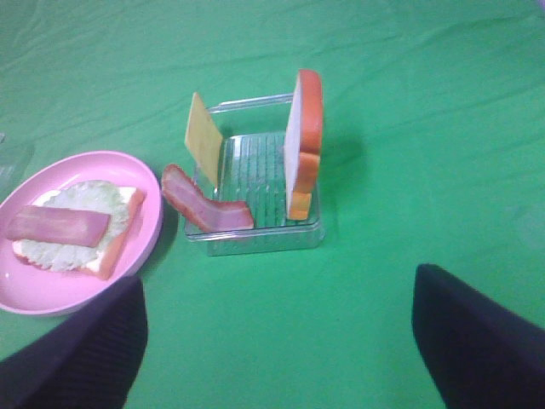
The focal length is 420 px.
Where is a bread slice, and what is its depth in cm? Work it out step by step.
Location: (305, 123)
Opposite edges: (295, 219), (309, 70)
Size in the image = sqrt((309 - 295)**2 + (219 - 70)**2) = 150 px
Actual size ~ 14.1 cm
Depth = focal length * actual size / size in the image = 420 * 14.1 / 150 = 39.5 cm
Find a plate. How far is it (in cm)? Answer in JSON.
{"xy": [31, 290], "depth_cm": 44.0}
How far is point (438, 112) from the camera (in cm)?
50.1
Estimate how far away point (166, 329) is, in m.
0.398
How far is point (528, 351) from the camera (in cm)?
7.5
